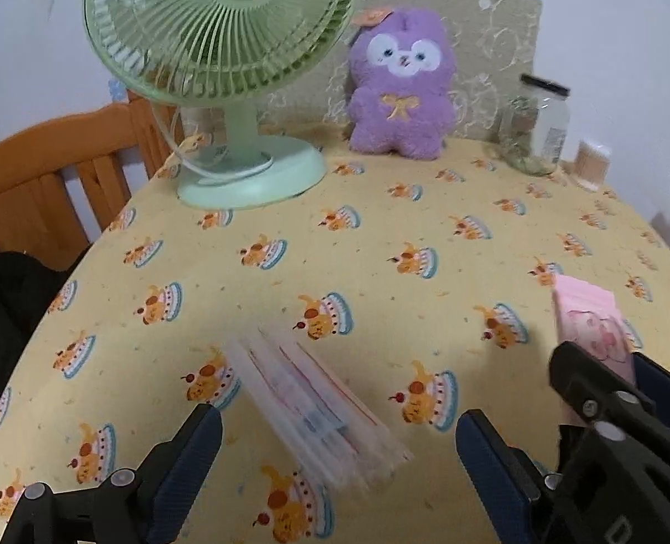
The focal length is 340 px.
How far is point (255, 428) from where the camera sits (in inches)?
6.11

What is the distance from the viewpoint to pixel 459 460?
13.9 cm

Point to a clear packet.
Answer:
(316,412)

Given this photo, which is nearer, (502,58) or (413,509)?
(413,509)

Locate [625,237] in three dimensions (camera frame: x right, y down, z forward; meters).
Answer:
(0.354, -0.057, 0.306)

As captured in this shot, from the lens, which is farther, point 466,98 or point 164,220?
point 466,98

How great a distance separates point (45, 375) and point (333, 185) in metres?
0.314

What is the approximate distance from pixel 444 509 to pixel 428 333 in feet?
0.347

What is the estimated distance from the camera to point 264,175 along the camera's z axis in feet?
1.091

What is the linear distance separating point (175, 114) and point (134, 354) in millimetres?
432

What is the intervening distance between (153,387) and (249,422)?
0.065 metres

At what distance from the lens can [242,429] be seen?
154mm

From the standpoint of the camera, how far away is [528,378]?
17.3 cm

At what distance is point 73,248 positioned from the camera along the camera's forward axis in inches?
24.10

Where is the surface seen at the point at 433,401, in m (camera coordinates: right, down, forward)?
(0.052, 0.067, 0.166)

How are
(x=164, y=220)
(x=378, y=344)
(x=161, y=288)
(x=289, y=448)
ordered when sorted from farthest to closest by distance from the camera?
(x=164, y=220) > (x=161, y=288) > (x=378, y=344) > (x=289, y=448)

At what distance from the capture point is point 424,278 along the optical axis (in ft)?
0.786

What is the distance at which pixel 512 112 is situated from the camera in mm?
389
